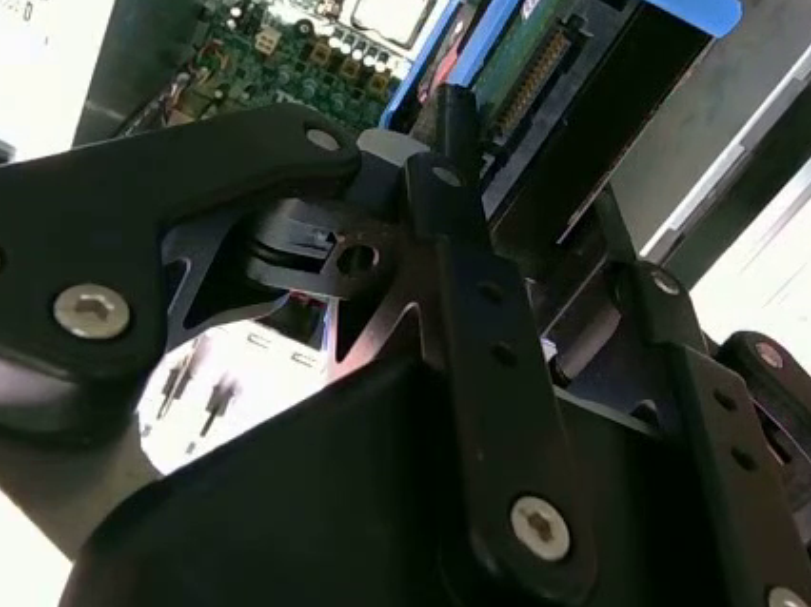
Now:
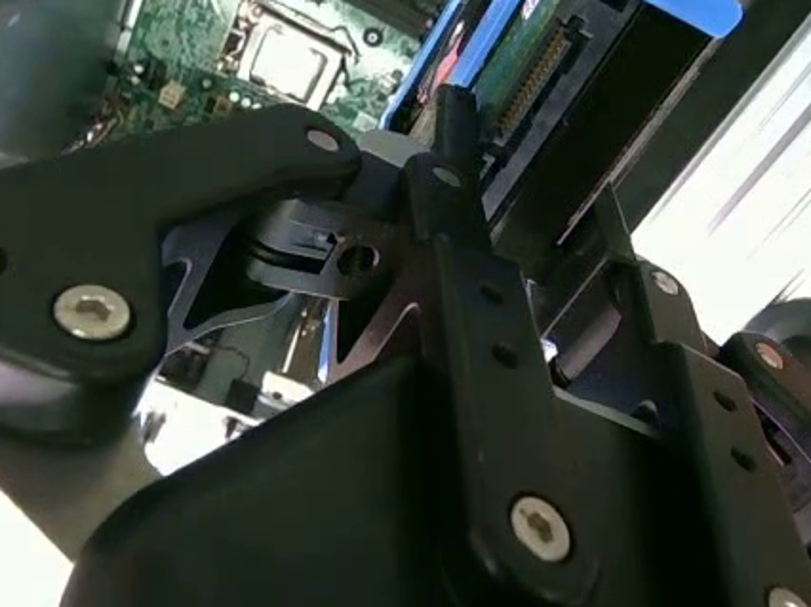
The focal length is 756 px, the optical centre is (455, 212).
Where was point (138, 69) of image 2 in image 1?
[234, 12]
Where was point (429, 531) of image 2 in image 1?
on the gripper
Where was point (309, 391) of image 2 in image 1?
hidden
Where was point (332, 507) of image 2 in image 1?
on the gripper
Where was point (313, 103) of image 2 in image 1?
[415, 49]
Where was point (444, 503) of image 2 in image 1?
on the gripper
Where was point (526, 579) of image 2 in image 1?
on the gripper
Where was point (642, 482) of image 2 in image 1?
on the gripper
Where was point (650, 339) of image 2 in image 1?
on the gripper
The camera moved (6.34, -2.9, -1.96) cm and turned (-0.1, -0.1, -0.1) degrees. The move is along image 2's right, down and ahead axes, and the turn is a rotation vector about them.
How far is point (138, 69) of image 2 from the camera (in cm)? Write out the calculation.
Match in image 1: (234, 12)
Lens distortion: small
Without the rotation = (234, 12) rotated by (0.1, 0.1, 0.1) degrees = (236, 10)
Disparity in x = 236 - 138 = 98 px
Pixels from centre = 236 - 455 = -219 px
Depth = (focal length · move right - pixels from centre · move ahead) / disparity = (756 · 6.34 - (-219) · (-1.96)) / 98 = (4793.04 - 429.24) / 98 = 4363.8 / 98 = 44.5 cm
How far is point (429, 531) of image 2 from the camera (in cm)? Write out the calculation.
Match in image 1: it moves with the camera, so can't triangulate
Depth by eye ≈ 6.8 cm
